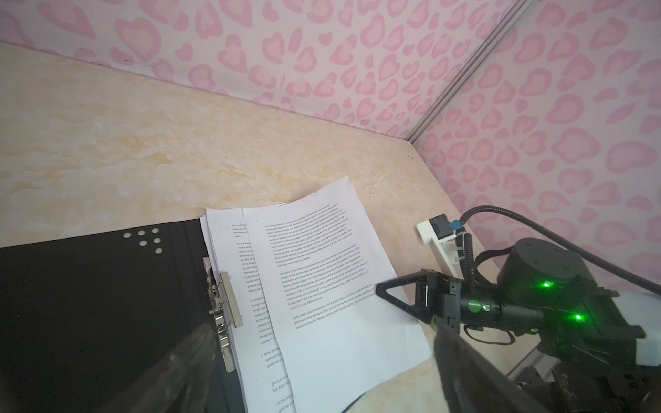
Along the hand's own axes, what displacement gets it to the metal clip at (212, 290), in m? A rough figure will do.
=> 0.14 left, 0.14 down, 0.16 forward
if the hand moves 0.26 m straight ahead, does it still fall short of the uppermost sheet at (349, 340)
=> no
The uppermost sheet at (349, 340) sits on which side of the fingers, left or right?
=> right
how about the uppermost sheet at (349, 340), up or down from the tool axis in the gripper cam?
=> down
